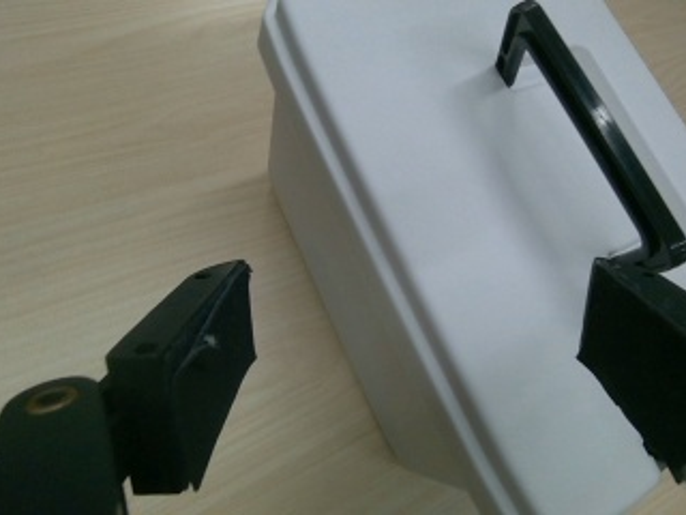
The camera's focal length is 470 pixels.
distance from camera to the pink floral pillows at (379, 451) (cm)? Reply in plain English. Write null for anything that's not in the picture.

null

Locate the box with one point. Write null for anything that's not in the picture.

(476, 215)

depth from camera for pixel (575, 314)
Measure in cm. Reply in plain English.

About 16.7 centimeters from the camera.

